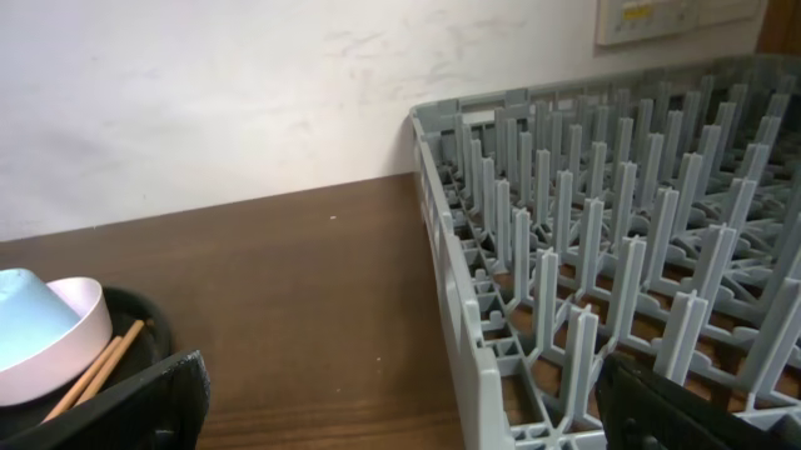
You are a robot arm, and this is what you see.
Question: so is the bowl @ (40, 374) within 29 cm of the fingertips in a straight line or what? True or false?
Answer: False

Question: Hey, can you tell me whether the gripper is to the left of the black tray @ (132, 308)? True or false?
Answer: False

